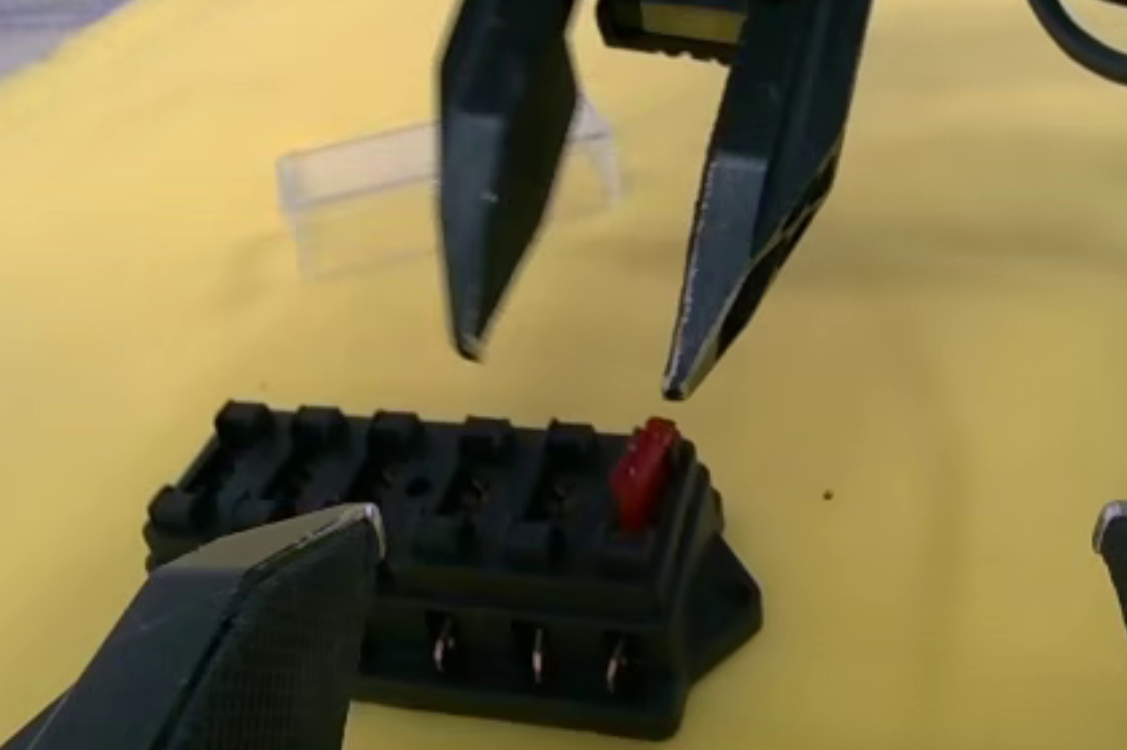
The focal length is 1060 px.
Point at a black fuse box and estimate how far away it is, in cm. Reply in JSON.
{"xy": [566, 584], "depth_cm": 15.8}
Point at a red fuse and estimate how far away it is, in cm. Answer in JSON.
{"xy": [644, 471], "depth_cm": 16.3}
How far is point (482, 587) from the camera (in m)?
0.16
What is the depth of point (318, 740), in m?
0.09
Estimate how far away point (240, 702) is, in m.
0.07
